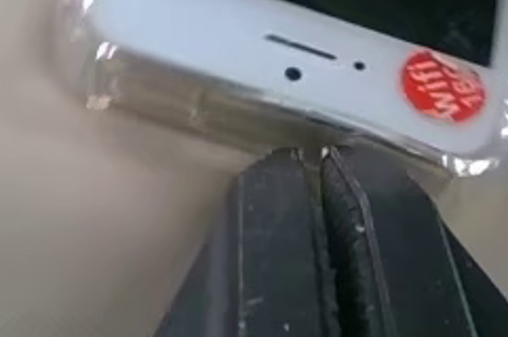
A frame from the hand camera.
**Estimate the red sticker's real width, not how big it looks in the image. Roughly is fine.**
Approx. 11 mm

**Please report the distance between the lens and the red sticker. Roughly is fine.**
Approx. 107 mm

